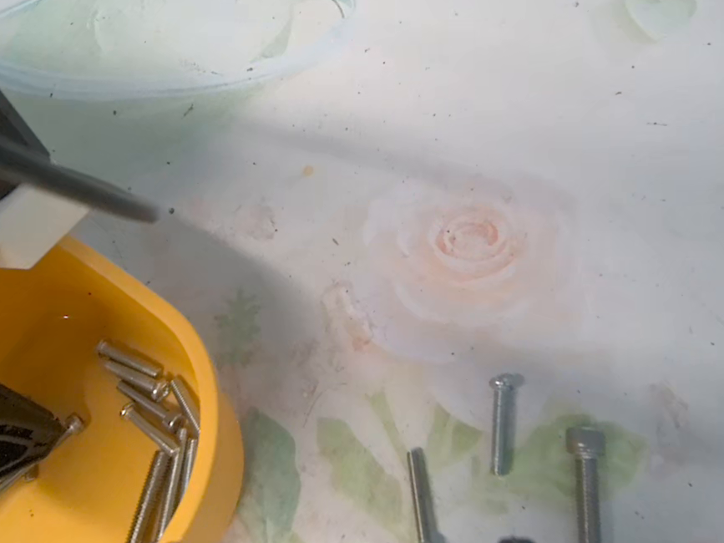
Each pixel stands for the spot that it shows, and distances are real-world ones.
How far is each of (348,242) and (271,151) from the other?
0.229ft

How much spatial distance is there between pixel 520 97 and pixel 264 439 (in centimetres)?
20.1

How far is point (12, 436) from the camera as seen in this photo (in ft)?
0.64

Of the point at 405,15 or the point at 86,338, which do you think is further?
the point at 405,15

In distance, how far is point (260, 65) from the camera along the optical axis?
32.5 centimetres

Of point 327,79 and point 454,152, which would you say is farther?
point 327,79

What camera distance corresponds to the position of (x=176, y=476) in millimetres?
223

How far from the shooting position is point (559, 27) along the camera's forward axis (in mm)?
310

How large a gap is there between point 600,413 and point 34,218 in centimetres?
20.5

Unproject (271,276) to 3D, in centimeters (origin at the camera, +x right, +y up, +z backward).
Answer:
(-4.3, -0.2, -26.4)

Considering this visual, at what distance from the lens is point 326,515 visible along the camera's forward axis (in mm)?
218

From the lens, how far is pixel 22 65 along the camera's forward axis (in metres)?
0.35

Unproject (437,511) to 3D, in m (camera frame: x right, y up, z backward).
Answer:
(0.027, -0.082, -0.215)

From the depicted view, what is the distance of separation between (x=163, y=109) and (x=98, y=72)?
6.2 centimetres

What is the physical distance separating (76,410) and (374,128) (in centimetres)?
19.2

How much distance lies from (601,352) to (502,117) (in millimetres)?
119

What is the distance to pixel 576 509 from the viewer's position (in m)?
0.21

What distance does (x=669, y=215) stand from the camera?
255 mm

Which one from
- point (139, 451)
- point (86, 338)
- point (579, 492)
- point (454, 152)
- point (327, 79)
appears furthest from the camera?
point (327, 79)

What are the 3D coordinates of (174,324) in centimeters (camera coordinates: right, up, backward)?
(-6.3, -1.6, -18.4)

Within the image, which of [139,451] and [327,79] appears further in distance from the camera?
[327,79]

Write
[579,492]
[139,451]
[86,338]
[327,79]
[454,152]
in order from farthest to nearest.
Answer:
[327,79] > [454,152] > [86,338] > [139,451] > [579,492]

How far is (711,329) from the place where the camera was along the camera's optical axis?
23.3 centimetres
